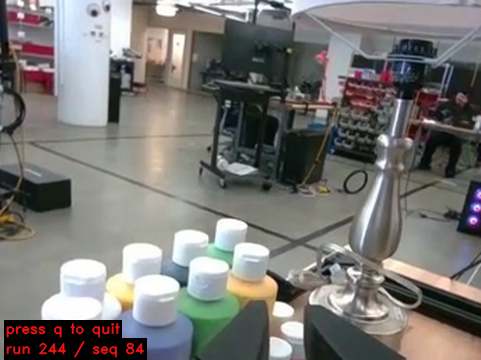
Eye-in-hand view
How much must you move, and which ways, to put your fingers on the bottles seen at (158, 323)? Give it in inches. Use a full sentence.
To touch the bottles seen at (158, 323), the robot must shift its gripper 2.5 in left, 3.3 in down and 5.6 in forward.
